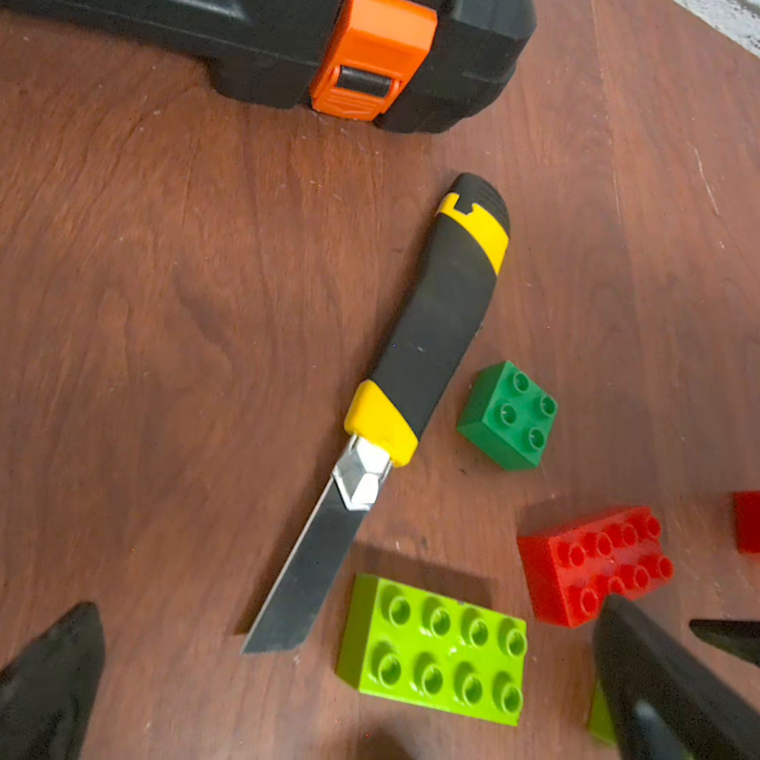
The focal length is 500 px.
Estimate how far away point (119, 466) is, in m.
0.163
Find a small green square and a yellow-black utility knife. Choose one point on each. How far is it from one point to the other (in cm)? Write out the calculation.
Small green square: at (506, 420), depth ~ 20.8 cm
Yellow-black utility knife: at (441, 318), depth ~ 21.2 cm
Difference in the image plane ~ 4.8 cm
Depth difference = 21.2 - 20.8 = 0.4 cm
Distance = sqrt(difference in the image plane**2 + depth difference**2) = sqrt(4.8**2 + 0.4**2) = 4.8 cm
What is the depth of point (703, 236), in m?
0.348
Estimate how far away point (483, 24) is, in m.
0.193
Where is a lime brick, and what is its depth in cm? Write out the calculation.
Location: (432, 652)
Opposite edges: (345, 629), (522, 668)
Span in pixels = sqrt((522 - 345)**2 + (668 - 629)**2) = 181 px
Physical span ~ 6.5 cm
Depth = focal length * physical span / span in pixels = 500 * 6.5 / 181 = 18.0 cm
